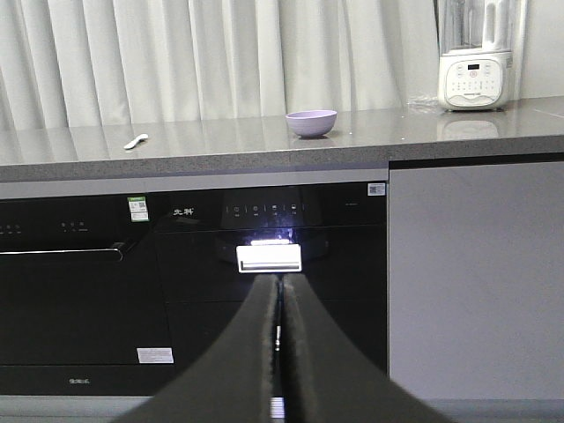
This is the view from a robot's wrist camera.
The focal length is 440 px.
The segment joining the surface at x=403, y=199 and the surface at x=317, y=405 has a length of 100 cm.
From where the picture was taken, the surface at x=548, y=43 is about 144 cm away.
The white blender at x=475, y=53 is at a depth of 125 cm.
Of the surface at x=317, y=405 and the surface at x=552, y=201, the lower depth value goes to the surface at x=317, y=405.
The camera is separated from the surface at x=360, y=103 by 158 cm.
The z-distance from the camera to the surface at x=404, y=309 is 112 cm.
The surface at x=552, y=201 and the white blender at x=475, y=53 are 49 cm apart.
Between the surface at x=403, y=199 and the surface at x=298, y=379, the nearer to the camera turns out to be the surface at x=298, y=379.
